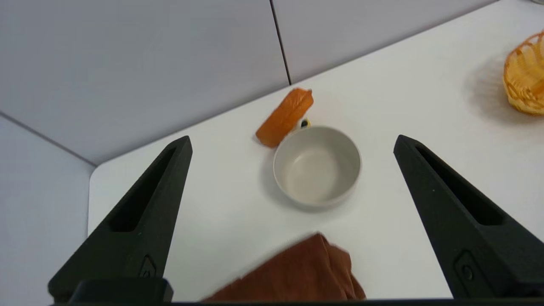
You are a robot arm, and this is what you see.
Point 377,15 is 7 centimeters above the table.
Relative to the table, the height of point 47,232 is 7 centimeters.
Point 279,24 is 12 centimeters above the table.
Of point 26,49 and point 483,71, point 26,49 is higher.
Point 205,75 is 9 centimeters above the table.
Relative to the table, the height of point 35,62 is 20 centimeters.
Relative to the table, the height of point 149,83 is 11 centimeters.
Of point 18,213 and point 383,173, point 383,173 is lower.
